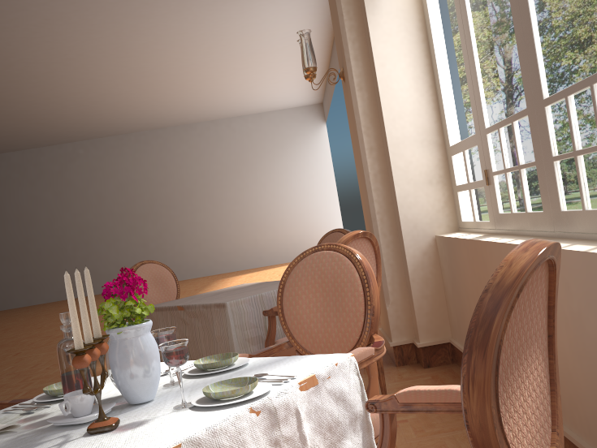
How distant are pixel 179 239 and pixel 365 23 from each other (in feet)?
49.2

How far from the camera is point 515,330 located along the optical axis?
1.12 m

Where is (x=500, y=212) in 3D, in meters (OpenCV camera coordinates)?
(0.97, -0.06, 3.42)

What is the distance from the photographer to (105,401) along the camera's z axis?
171cm

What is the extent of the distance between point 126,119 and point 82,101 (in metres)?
2.77

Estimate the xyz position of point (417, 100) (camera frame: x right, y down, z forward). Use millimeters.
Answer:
(726, -757, 4380)

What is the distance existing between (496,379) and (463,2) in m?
2.80

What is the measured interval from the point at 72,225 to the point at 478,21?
56.2ft

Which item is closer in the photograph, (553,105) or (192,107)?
(553,105)

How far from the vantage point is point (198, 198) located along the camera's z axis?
1900cm

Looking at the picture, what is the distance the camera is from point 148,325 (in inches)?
63.2

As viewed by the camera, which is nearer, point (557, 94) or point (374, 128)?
point (557, 94)

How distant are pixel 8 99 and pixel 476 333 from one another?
44.1ft

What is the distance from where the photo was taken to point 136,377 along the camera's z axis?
1.58 meters

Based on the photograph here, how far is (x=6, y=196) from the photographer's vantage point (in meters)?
19.0

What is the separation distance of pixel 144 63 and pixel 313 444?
1120 cm

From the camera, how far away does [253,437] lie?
1.41 metres

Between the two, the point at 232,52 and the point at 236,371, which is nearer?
the point at 236,371

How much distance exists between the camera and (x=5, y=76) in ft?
37.8

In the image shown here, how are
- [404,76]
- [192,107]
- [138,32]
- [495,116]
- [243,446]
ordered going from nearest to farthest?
[243,446], [495,116], [404,76], [138,32], [192,107]

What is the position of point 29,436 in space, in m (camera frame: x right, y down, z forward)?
(-0.55, 0.43, 1.49)

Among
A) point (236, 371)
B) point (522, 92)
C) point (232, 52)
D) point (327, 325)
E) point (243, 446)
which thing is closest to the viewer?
point (243, 446)

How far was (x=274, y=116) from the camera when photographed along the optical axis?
62.2ft
